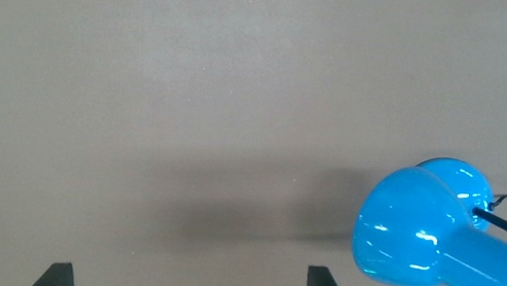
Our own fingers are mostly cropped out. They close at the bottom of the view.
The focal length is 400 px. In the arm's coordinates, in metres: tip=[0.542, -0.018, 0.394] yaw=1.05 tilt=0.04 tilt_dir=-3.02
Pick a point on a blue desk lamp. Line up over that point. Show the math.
Blue desk lamp: at (420, 237)
Spot straight below the gripper: (218, 148)
Gap right in the image ≈ 0.172 m
Gap up in the image ≈ -0.045 m
Image right, in the arm's axes = (cos(yaw), sin(yaw)) = (cos(1.05), sin(1.05)) = (0.498, 0.867)
Image up, in the arm's axes = (-sin(yaw), cos(yaw)) = (-0.867, 0.498)
Move = gap right · image right + gap up · image up = 0.172 · (0.498, 0.867) + (-0.045) · (-0.867, 0.498) = (0.125, 0.127) m
Target = tip + move = (0.542, -0.018) + (0.125, 0.127) = (0.667, 0.109) m
Distance to move = √(0.125² + 0.127²) = 0.178 m
Lined up already (within 0.02 m)? 0.178 ≥ 0.02, so no
